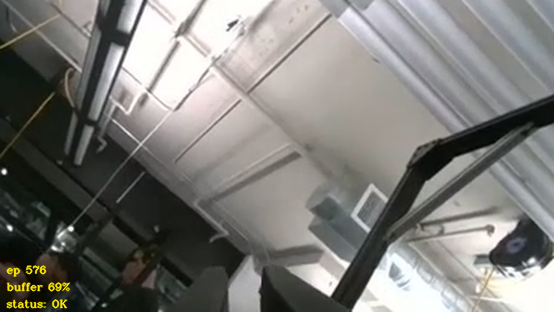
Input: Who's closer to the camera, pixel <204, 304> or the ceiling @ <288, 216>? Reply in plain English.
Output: Depth-wise, of pixel <204, 304> and the ceiling @ <288, 216>, the nearer is pixel <204, 304>.
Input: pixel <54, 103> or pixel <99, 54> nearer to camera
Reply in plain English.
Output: Measured from the camera, the closer of pixel <54, 103> and pixel <99, 54> is pixel <99, 54>.
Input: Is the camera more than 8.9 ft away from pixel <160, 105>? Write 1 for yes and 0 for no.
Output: 1
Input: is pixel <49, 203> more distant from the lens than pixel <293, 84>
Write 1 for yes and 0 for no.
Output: 1
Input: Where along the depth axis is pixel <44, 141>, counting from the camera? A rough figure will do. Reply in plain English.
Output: Pixel <44, 141> sits 15 ft from the camera.
